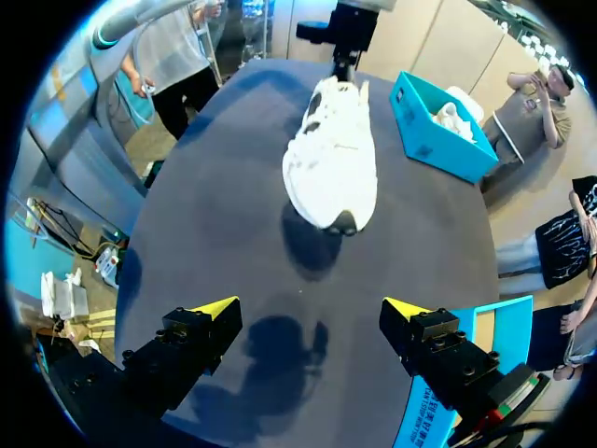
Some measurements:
<question>The spot at (167, 306) is how far from the camera? Answer in a sentence.</question>
<answer>The distance between the lens and the spot at (167, 306) is 27.2 cm.</answer>
<question>depth of the spot at (413, 199)
Answer in a sentence.</question>
<answer>The spot at (413, 199) appears at a camera distance of 42.4 cm.</answer>
<question>how far past the shoe located at (331, 159) is the spot at (412, 268), depth-wise
Answer in a sentence.</question>
<answer>The spot at (412, 268) is more remote from the camera than the shoe located at (331, 159) by 16.8 cm.</answer>
<question>the spot at (250, 282) or the spot at (347, 223) nearer to camera
Answer in a sentence.</question>
<answer>Between the spot at (250, 282) and the spot at (347, 223), the one closer to the camera is the spot at (347, 223).</answer>
<question>What's the z-distance of the spot at (152, 148) from the camera? Tell me briefly.</question>
<answer>The depth at the spot at (152, 148) is 131.6 cm.</answer>
